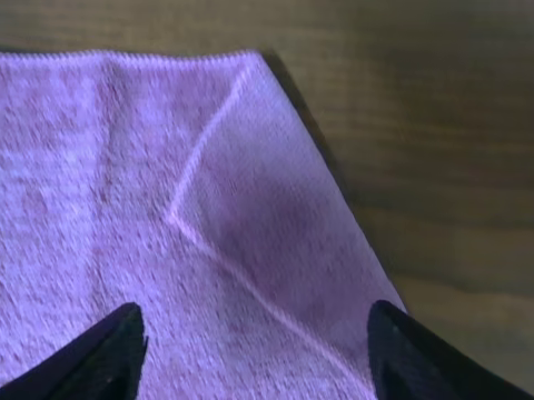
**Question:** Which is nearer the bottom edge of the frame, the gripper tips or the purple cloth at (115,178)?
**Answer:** the gripper tips

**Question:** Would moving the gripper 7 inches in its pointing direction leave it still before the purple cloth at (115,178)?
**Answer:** no

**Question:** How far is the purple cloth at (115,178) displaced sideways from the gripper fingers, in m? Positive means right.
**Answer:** -0.057

